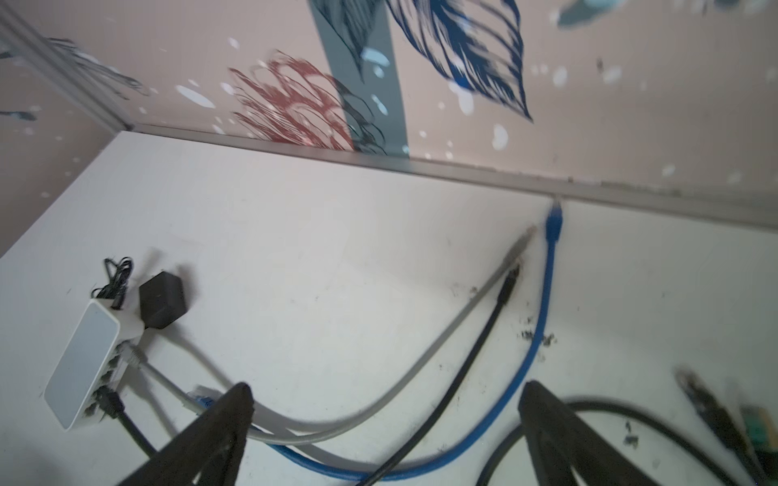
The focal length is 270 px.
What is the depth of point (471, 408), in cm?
22.1
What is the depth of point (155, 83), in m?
0.46
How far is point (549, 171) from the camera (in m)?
0.32
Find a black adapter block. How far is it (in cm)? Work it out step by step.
Location: (163, 304)
Endpoints: (157, 275), (166, 326)
Size in pixels = sqrt((166 - 157)^2 + (326 - 275)^2) = 52 px
Actual size ≈ 5.6 cm
Depth = focal length * actual size / size in pixels = 270 * 5.6 / 52 = 29.1 cm
